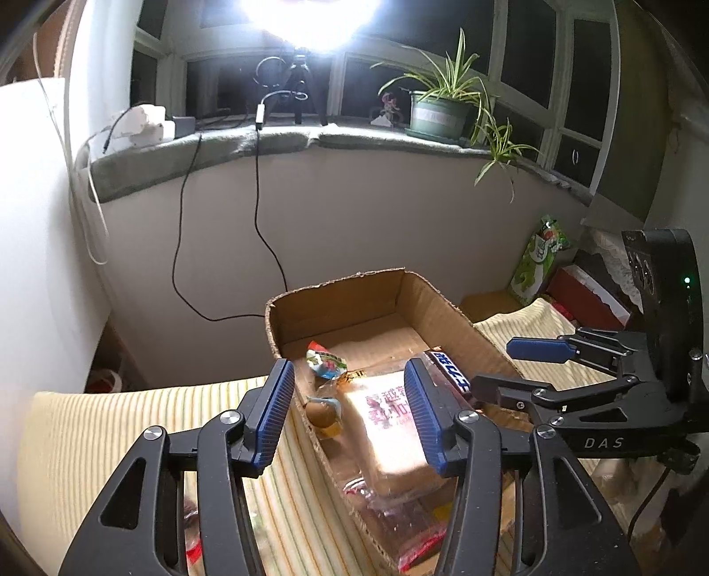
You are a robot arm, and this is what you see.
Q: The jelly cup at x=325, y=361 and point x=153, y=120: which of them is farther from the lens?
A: Point x=153, y=120
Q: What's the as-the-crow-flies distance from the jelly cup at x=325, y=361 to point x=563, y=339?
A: ~20.5 centimeters
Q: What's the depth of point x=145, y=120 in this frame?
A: ~27.6 centimeters
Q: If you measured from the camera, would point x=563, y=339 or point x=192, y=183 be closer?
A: Point x=563, y=339
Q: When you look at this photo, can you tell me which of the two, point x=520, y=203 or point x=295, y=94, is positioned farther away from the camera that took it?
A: Point x=520, y=203
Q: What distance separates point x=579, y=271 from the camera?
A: ~69.1 centimeters
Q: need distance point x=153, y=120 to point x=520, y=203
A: ~88.3 centimeters
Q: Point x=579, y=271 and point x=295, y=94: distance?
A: ~99.3 centimeters
